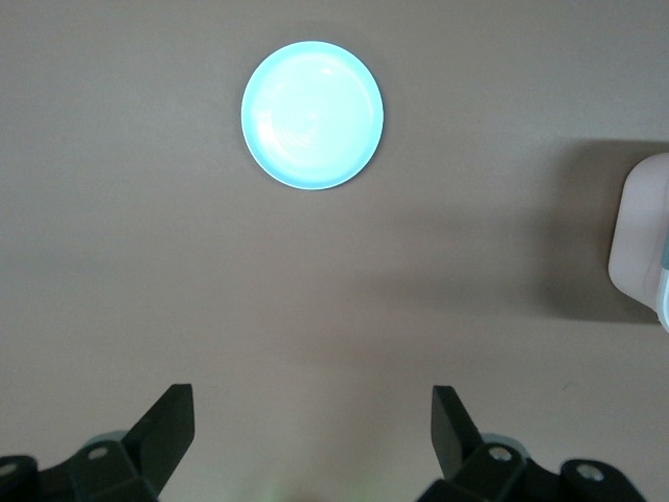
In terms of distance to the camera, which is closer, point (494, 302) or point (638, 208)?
point (638, 208)

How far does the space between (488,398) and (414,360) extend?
0.445ft

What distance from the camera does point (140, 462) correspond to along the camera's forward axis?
11.4 cm

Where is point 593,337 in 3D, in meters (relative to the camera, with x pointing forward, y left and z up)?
(0.605, -0.385, -0.123)

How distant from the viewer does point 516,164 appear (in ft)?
1.815

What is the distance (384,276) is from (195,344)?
0.996 ft

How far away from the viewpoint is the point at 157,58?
1.738 feet

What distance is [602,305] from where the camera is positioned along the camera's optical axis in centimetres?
59.4

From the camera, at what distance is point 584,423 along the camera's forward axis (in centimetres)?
63.6

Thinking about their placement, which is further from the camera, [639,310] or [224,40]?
[639,310]

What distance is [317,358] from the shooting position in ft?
2.028

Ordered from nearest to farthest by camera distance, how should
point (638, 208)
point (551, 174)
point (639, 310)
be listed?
point (638, 208), point (551, 174), point (639, 310)

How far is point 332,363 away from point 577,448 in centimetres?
42.0

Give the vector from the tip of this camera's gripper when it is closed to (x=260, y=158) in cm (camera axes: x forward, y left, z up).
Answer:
(37.6, 9.2, 19.1)

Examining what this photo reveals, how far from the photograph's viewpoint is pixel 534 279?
587 millimetres

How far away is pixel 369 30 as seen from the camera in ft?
1.706

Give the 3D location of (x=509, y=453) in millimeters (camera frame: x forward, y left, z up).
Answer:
(103, -44, -51)

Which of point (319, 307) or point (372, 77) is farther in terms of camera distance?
point (319, 307)

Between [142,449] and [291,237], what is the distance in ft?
1.546

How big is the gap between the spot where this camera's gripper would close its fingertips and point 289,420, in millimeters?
522

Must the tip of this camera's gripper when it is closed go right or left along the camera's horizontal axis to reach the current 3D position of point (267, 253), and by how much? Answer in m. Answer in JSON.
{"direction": "left", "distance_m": 0.091}

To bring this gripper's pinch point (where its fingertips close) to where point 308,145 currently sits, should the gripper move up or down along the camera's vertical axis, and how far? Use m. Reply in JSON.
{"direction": "up", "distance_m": 0.210}

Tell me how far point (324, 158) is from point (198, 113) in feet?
0.593

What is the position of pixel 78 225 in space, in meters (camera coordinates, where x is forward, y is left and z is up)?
(0.579, 0.373, 0.043)

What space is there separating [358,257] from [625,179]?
38.6cm

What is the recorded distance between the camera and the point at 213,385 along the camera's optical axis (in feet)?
2.068

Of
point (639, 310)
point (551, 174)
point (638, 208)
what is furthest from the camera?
point (639, 310)
